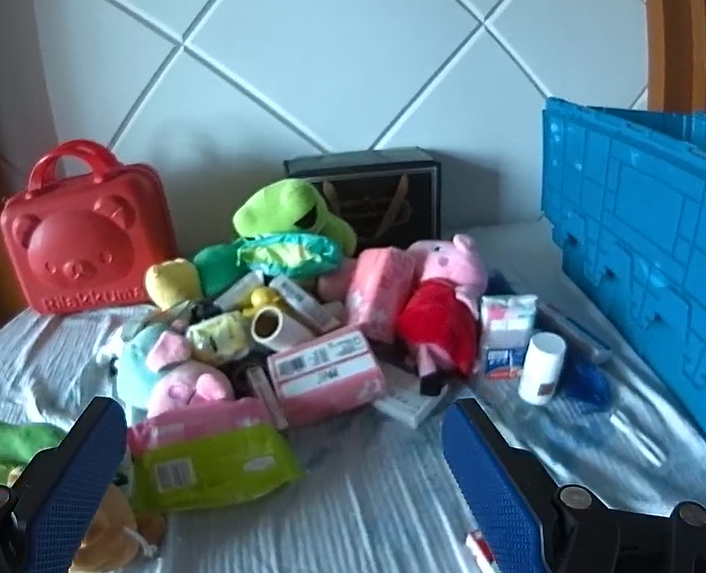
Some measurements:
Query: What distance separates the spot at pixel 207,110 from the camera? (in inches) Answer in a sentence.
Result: The camera is separated from the spot at pixel 207,110 by 32 in.
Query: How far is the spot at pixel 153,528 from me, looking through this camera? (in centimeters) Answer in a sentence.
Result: The spot at pixel 153,528 is at a depth of 36 cm.
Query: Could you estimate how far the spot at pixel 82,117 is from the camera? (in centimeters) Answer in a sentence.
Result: The distance between the lens and the spot at pixel 82,117 is 75 cm.
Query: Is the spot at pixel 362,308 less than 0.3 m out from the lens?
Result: No.
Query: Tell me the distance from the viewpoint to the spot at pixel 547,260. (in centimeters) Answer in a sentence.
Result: The spot at pixel 547,260 sits 82 cm from the camera.
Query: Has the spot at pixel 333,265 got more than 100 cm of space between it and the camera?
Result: No.
